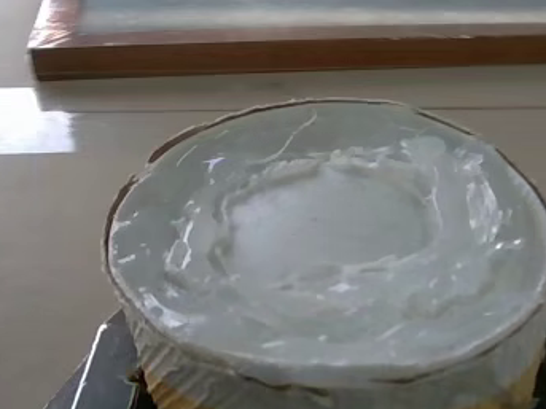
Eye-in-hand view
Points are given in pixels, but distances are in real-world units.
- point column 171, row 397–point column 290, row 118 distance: 4.1 cm
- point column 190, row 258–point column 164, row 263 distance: 0.3 cm
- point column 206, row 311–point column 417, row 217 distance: 2.8 cm
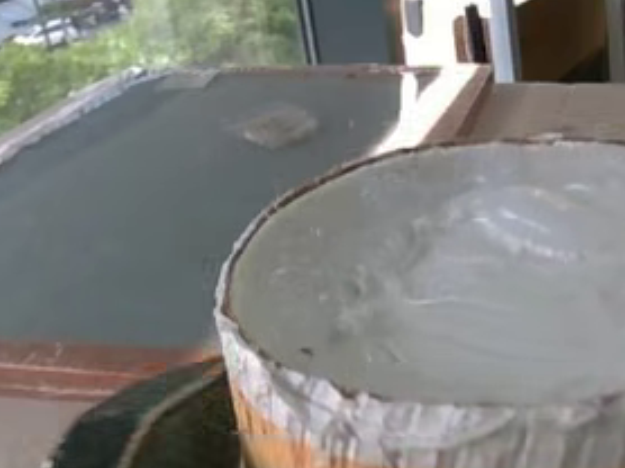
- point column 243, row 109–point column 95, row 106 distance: 12.6 cm
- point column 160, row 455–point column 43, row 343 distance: 33.2 cm
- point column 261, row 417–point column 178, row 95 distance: 63.5 cm
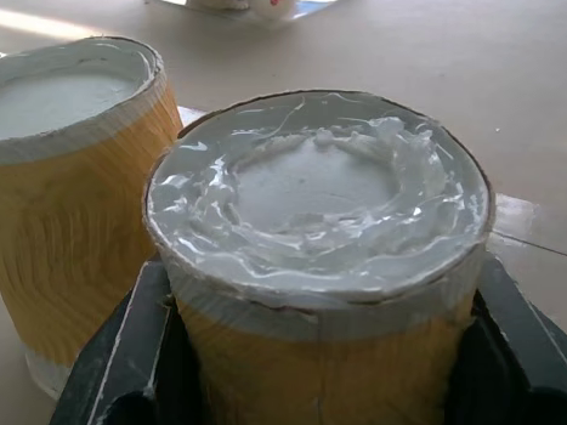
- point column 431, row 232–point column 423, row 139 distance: 2.0 cm
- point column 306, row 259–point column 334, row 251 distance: 0.4 cm
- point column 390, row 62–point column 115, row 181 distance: 26.8 cm
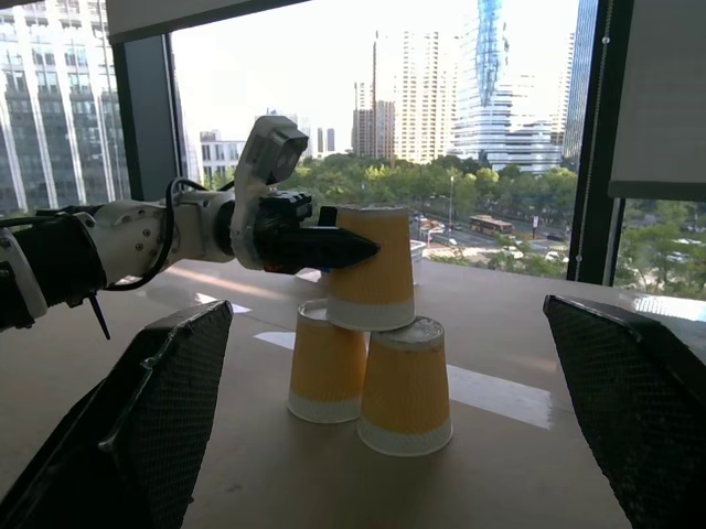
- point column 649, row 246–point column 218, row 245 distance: 83.4 cm
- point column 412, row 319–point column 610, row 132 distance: 68.8 cm
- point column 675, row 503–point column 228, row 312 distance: 8.8 cm
